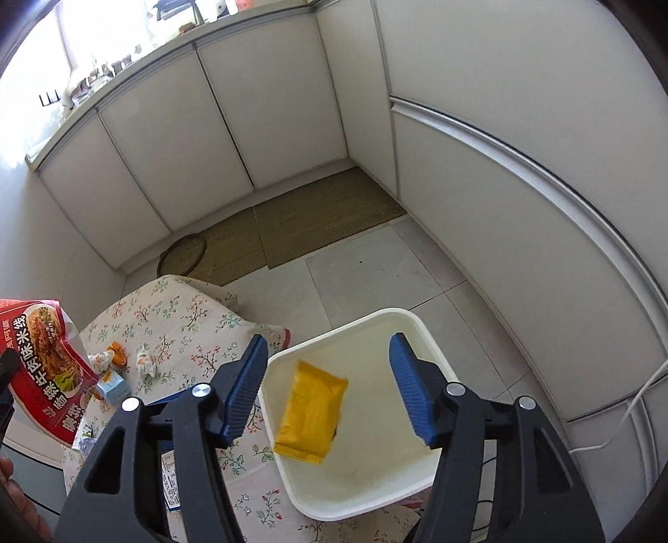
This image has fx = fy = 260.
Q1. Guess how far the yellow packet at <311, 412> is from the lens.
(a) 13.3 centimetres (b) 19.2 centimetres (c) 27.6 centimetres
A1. (c)

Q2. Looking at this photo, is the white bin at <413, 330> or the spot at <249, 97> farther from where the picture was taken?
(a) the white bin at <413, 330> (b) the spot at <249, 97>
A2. (b)

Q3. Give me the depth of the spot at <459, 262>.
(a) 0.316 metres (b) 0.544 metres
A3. (b)

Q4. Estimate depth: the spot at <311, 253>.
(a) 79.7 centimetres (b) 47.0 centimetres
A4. (a)

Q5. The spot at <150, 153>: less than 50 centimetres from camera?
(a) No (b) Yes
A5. (a)

